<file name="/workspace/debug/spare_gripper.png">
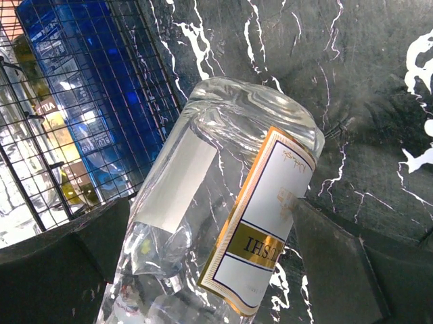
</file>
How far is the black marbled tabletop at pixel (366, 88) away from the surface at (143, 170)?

7.8 inches

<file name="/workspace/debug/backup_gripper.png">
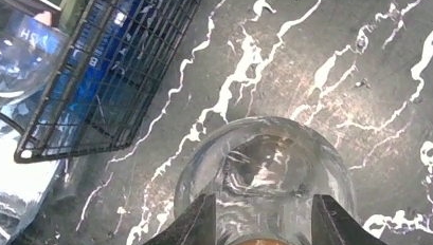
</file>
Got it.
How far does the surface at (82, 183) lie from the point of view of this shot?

14.5 inches

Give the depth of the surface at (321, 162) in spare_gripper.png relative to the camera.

7.9 inches

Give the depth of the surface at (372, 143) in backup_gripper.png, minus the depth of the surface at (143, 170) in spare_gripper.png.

2.4 inches

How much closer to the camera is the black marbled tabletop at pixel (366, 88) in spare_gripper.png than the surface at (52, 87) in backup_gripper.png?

2.0 inches

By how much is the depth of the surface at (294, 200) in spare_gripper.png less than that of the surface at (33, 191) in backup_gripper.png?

6.4 inches

